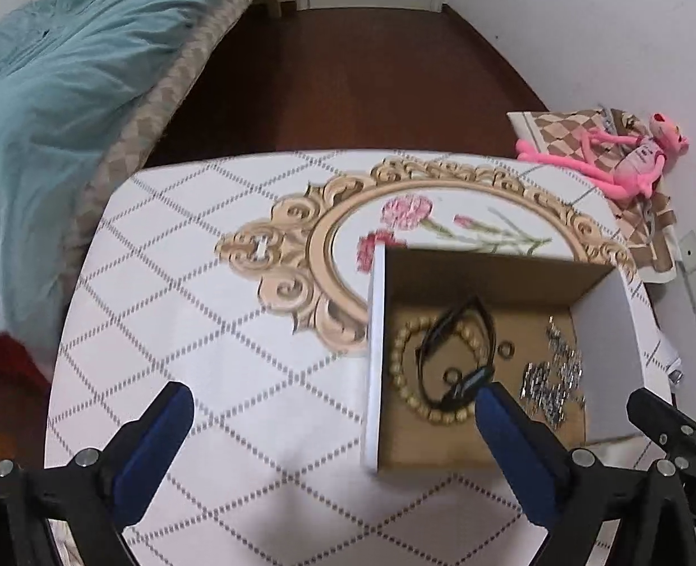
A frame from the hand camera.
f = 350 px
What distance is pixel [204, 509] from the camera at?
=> I'd say 178 millimeters.
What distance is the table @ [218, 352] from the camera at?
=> I'd say 231 millimeters.
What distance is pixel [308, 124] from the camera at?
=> I'd say 1046 millimeters.
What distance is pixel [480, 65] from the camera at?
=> I'd say 1324 millimeters.
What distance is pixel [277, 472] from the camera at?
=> I'd say 194 millimeters.
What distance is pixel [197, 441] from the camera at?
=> I'd say 200 millimeters.
